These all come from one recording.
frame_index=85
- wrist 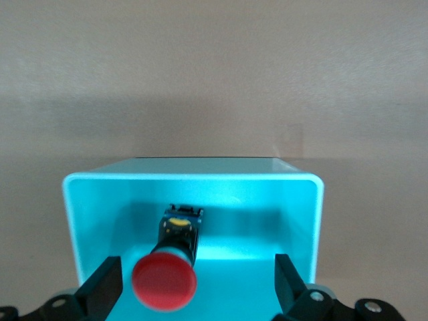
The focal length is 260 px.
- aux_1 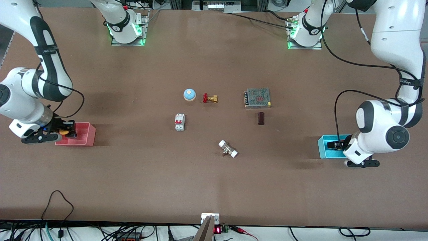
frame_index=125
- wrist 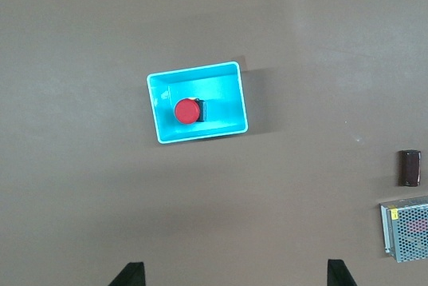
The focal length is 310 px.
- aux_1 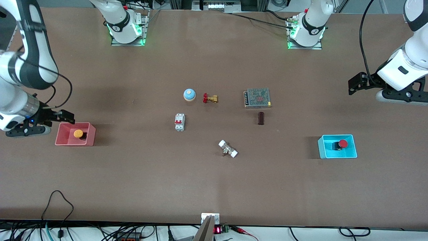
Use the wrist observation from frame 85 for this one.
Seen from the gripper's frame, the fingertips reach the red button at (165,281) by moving 0.02 meters left, 0.01 meters down and 0.01 meters back.
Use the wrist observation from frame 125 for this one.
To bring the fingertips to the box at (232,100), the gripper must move 0.04 meters left, 0.12 meters up and 0.40 meters forward.
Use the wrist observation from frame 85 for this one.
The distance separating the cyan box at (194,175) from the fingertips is 0.06 meters.
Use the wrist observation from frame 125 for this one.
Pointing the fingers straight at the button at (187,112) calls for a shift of 0.10 meters left and 0.09 meters up.
